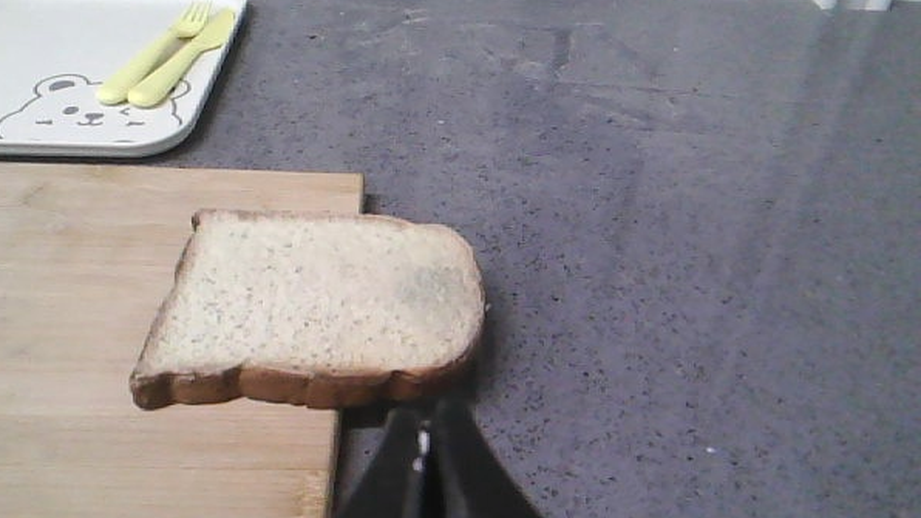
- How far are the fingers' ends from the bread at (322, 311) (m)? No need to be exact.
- Distance is 0.21 m.
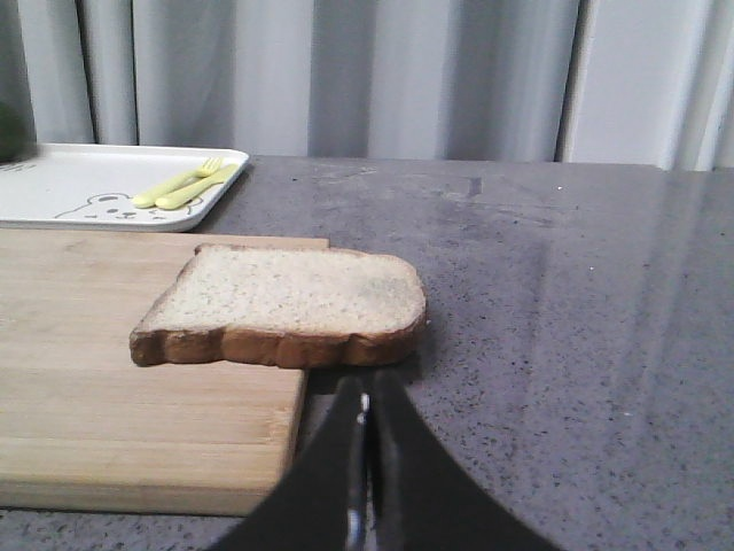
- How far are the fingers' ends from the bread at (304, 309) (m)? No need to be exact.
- Distance is 0.17 m.
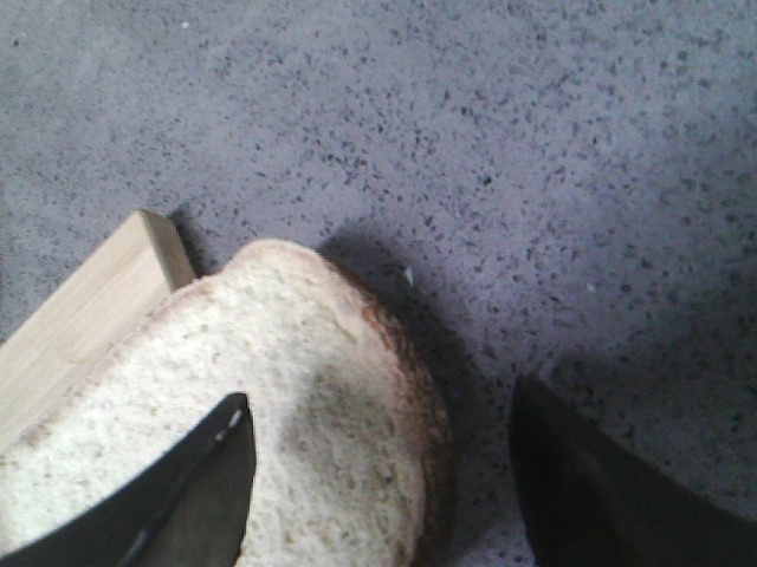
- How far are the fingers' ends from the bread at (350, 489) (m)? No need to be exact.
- Distance is 0.02 m.
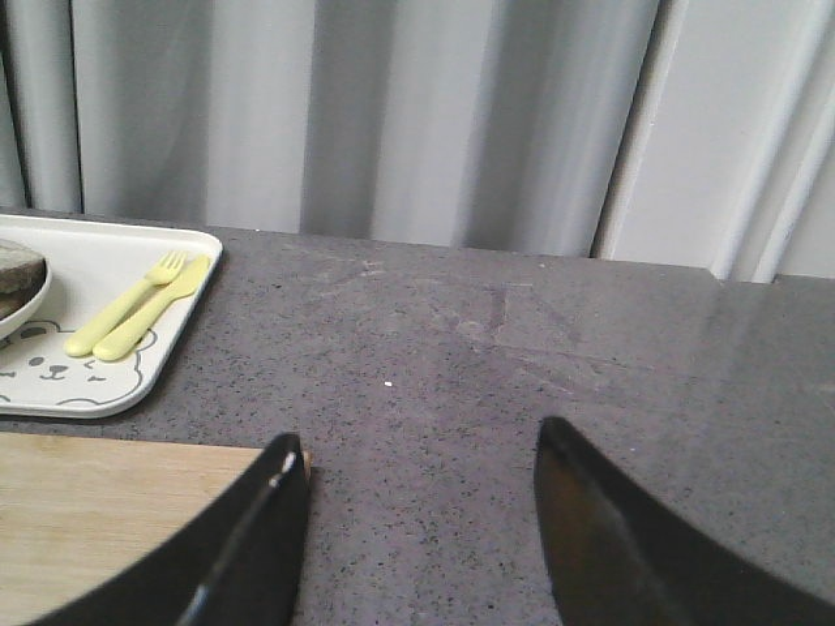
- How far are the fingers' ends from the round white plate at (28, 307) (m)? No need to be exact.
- Distance is 0.44 m.
